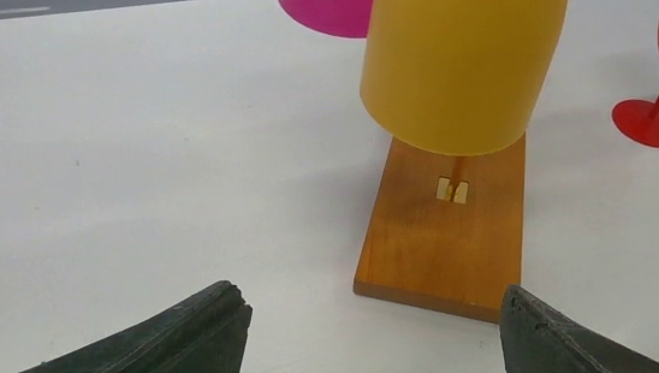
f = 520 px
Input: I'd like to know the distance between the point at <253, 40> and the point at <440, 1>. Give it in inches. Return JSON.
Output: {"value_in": 17.0}
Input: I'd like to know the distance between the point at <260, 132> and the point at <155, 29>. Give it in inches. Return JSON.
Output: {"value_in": 8.1}
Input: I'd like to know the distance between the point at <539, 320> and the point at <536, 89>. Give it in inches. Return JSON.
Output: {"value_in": 6.0}
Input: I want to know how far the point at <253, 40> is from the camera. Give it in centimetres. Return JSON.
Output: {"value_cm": 60.2}
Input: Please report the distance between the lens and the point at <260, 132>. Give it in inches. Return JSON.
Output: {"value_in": 19.8}
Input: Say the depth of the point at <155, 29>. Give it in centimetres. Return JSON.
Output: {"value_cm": 61.1}
